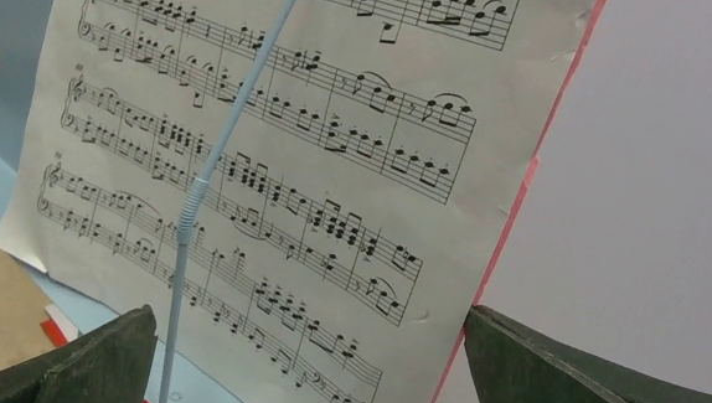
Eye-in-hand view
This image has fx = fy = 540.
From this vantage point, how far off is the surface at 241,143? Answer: 0.180 m
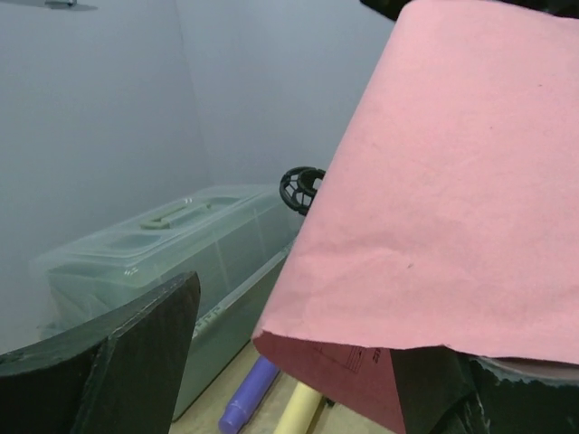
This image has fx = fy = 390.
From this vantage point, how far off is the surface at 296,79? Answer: 0.735 m
